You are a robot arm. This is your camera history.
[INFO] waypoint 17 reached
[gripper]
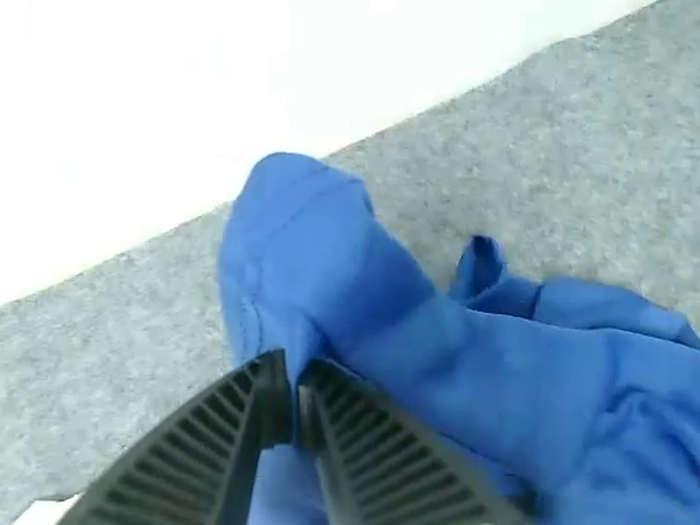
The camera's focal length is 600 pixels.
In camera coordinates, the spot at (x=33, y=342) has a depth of 15.2 inches.
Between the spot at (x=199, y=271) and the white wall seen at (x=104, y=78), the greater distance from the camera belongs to the spot at (x=199, y=271).
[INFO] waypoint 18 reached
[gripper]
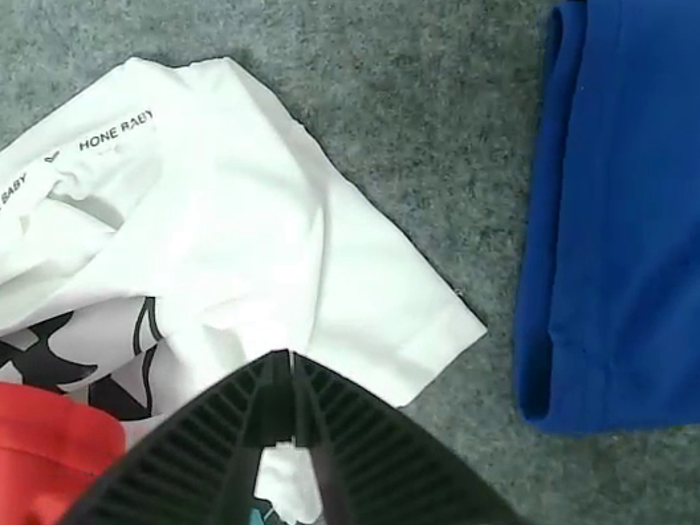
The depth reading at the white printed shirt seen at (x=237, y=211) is 8.0 inches.
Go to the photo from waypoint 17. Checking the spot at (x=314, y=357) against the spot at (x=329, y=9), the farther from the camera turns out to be the spot at (x=329, y=9).
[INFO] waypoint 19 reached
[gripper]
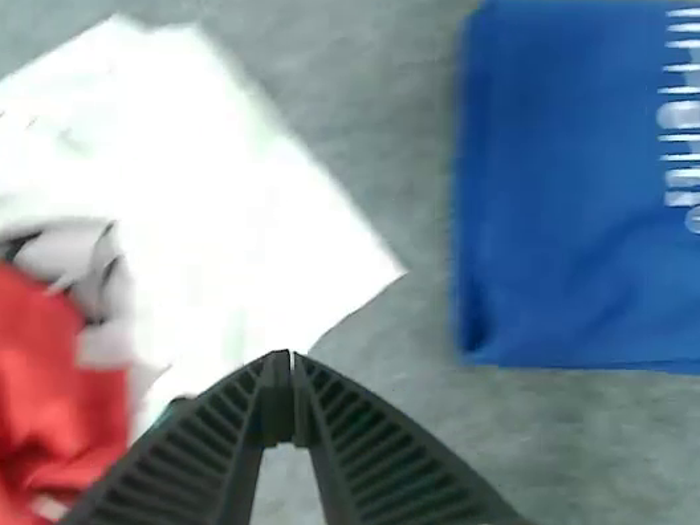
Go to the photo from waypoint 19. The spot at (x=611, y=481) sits 10.1 inches from the camera.
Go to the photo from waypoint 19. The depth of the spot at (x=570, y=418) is 10.0 inches.
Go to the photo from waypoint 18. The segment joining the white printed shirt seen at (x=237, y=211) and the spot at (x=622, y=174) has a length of 5.2 inches.
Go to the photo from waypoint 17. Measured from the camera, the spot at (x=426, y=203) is 15.8 inches away.
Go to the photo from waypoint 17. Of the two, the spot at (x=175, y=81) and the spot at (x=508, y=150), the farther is the spot at (x=508, y=150).
